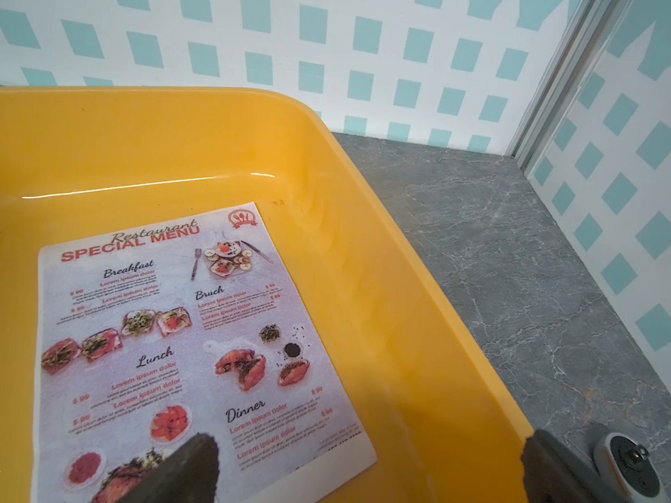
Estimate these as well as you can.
Query: What's the left-right separation from the fingertips to the menu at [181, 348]? [m] Format: JSON Count right as positive.
Result: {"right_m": -0.110}
Query: how much further forward from the fingertips to the menu
[m] Format: JSON
Result: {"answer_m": 0.085}
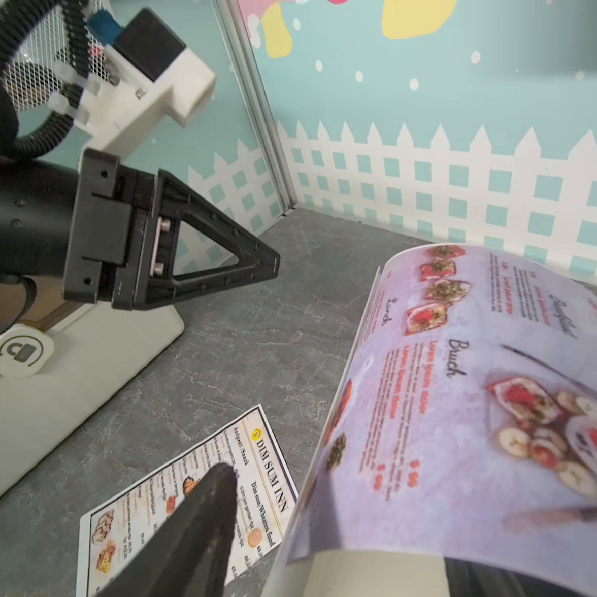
Query: What's the left-right separation from the fingertips to the menu at [122, 523]? [m] Format: JSON Positive means right.
Result: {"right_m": -0.219}
Query: how much further forward from the fingertips to the menu at [122, 523]
[m] Format: JSON
Result: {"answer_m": 0.149}
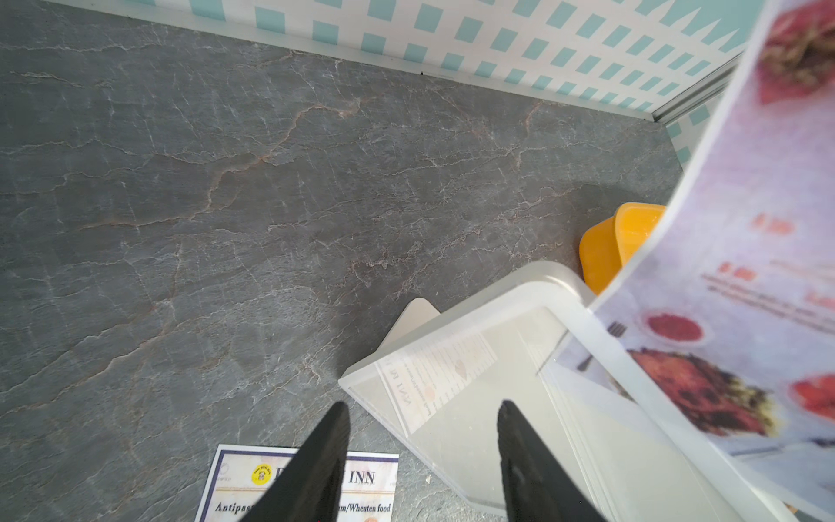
Query: What's the left-right separation from the fingertips to the menu at [717, 310]? [m] Format: JSON Use signs: + is right.
Result: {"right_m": 0.079}
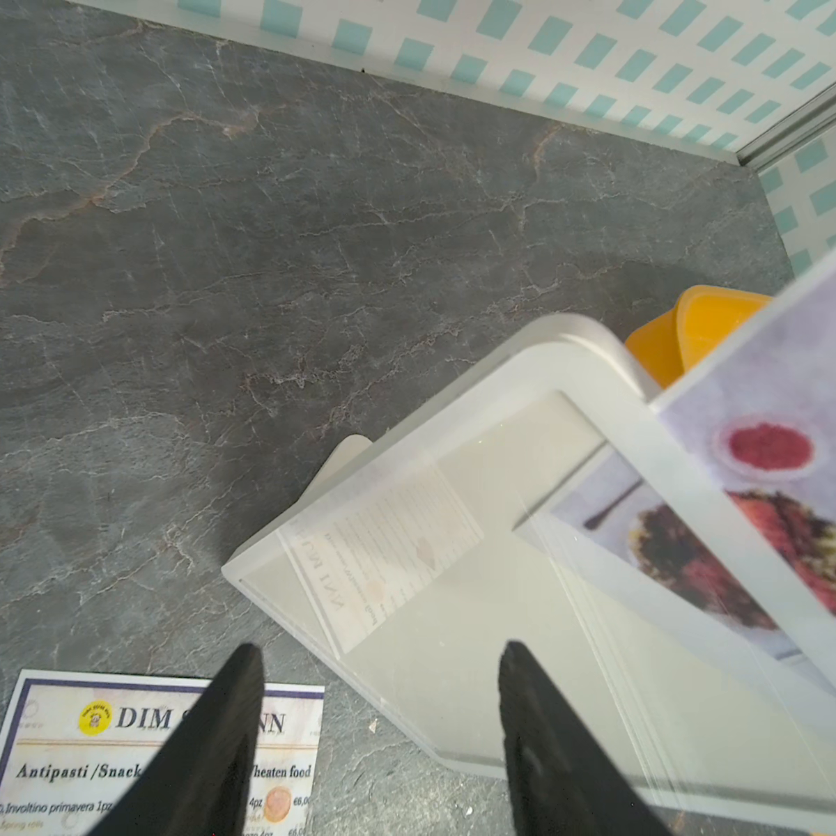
Query: What's the left-right separation from the fingertips to the white menu holder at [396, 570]? [m] Format: JSON Positive means right.
Result: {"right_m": 0.007}
